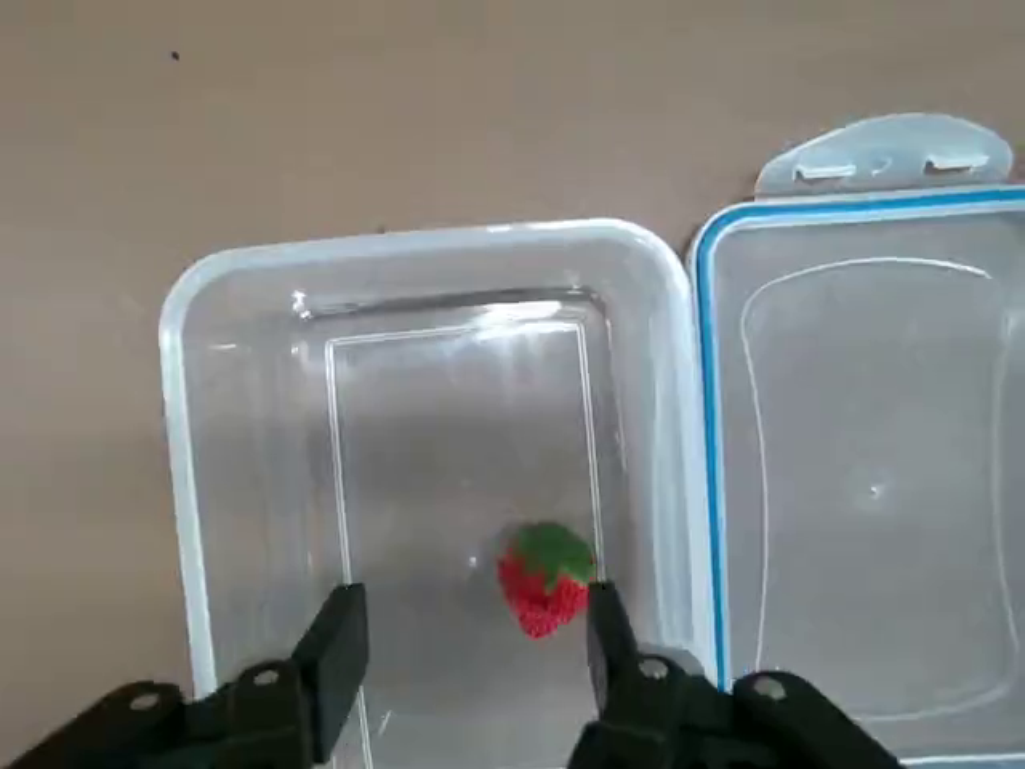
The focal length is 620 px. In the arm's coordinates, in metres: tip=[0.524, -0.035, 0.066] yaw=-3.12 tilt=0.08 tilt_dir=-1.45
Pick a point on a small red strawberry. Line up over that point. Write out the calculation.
Small red strawberry: at (543, 588)
Where the gripper would land: (492, 537)
Offset right in the picture ≈ 0.017 m
Offset up in the picture ≈ -0.012 m
Picture right, in the arm's axes = (cos(yaw), sin(yaw)) = (cos(-3.12), sin(-3.12)) = (-1.000, -0.022)
Picture up, in the arm's axes = (-sin(yaw), cos(yaw)) = (0.022, -1.000)
Move = offset right × picture right + offset up × picture up = 0.017 × (-1.000, -0.022) + (-0.012) × (0.022, -1.000) = (-0.017, 0.012) m
New position = tip + move = (0.524, -0.035) + (-0.017, 0.012) = (0.507, -0.023) m
Distance to move = √((-0.017)² + 0.012²) = 0.021 m
Lined up already (within 0.02 m)? 0.021 ≥ 0.02, so no
